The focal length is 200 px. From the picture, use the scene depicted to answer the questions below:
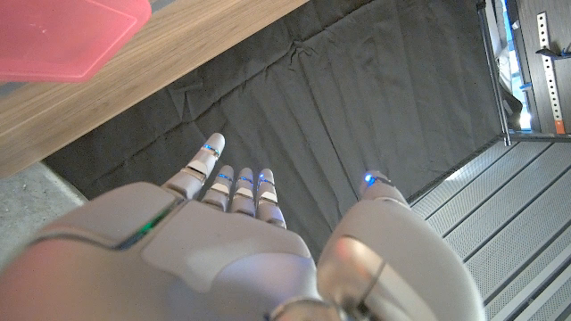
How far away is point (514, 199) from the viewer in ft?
4.640

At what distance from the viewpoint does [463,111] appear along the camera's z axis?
89.1 cm

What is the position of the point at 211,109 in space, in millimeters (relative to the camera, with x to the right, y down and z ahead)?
(-219, -160, 611)

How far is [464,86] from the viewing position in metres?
0.868

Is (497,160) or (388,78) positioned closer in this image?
(388,78)

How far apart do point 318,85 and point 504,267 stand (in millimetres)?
1536

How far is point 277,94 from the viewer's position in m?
0.660

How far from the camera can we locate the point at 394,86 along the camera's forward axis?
30.76 inches

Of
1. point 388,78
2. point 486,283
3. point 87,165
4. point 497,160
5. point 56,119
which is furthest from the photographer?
point 497,160

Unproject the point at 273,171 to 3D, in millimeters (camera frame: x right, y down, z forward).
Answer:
(-30, 22, 724)

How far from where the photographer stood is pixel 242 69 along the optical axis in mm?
607

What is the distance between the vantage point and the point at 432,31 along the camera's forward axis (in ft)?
2.524

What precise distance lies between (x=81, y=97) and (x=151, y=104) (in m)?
0.228

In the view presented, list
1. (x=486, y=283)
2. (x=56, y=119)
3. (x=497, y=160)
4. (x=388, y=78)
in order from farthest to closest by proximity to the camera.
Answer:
(x=497, y=160), (x=486, y=283), (x=388, y=78), (x=56, y=119)

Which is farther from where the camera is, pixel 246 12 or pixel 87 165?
pixel 87 165

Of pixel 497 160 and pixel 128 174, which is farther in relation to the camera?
pixel 497 160

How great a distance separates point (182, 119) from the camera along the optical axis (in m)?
0.596

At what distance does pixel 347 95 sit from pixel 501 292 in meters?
1.385

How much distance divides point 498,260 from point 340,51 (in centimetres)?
153.9

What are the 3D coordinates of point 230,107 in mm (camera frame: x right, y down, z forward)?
(-162, -170, 626)

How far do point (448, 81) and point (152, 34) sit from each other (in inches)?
41.91

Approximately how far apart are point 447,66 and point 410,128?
27.7 centimetres

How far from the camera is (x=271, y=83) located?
64.5 cm
